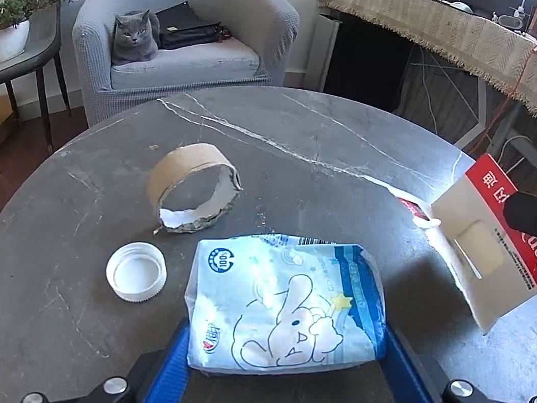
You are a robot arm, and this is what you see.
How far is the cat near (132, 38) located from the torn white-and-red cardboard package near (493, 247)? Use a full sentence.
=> The torn white-and-red cardboard package lies at a distance from the cat of about 952 millimeters.
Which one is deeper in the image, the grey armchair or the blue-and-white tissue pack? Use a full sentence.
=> When the blue-and-white tissue pack and the grey armchair are compared by camera distance, the farther is the grey armchair.
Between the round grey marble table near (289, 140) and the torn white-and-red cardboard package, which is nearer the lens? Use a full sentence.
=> Looking at the torn white-and-red cardboard package and the round grey marble table, the camera sits closer to the torn white-and-red cardboard package.
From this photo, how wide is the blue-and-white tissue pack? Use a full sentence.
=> From the image, the width of the blue-and-white tissue pack is estimated at 76 millimeters.
